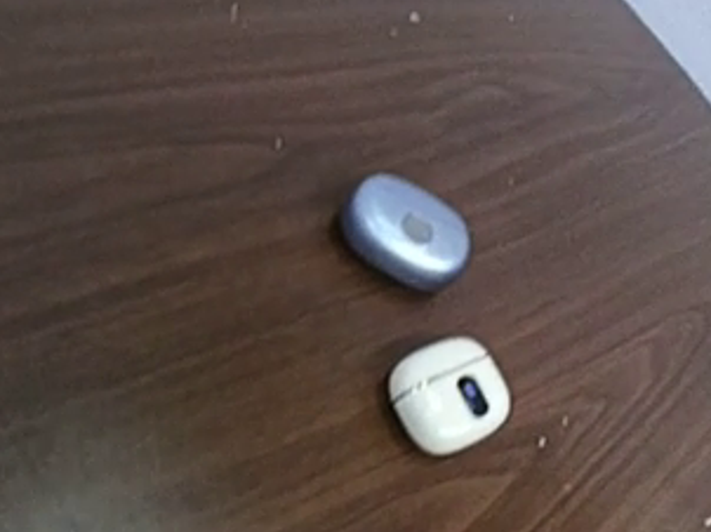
| the point at 481,387 range from camera (inches) | 13.0 |
| the point at 519,448 z-depth (inches) | 14.0 |
| camera range to the point at 38,486 (inches) | 9.6 |
| estimated depth of the point at 34,356 (inches) | 10.6 |
